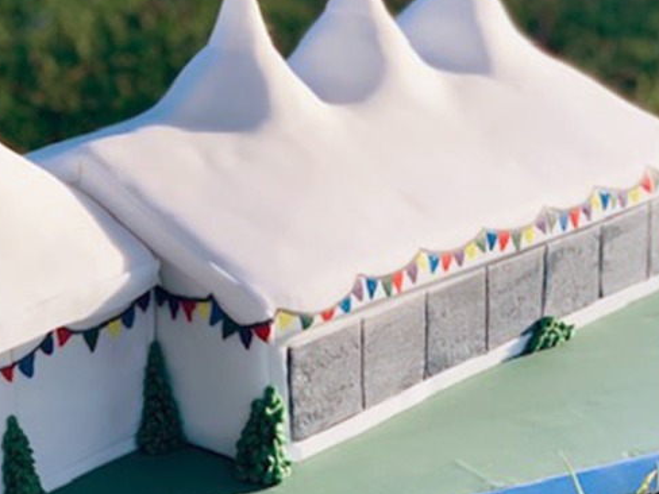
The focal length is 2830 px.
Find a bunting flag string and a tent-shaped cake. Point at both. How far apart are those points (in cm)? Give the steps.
Bunting flag string: pixel (417, 267), depth ≈ 129.9 cm
Tent-shaped cake: pixel (370, 204), depth ≈ 129.7 cm
Offset in the image plane ≈ 3.6 cm
Depth offset = 129.9 - 129.7 = 0.2 cm
Distance = √(offset in the image plane² + depth offset²) = √(3.6² + 0.2²) = 3.6 cm
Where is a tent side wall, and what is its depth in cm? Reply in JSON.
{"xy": [400, 335], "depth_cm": 130.4}
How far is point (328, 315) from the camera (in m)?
1.266
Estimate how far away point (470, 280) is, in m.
1.321
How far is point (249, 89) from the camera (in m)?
1.292
